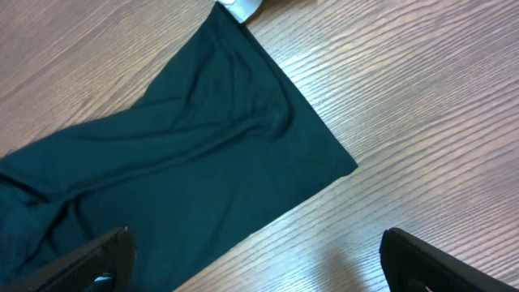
Q: State the distance between the gripper fingertips and the black garment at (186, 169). Tell me briefly.
A: The fingertips are 12.8 inches from the black garment.
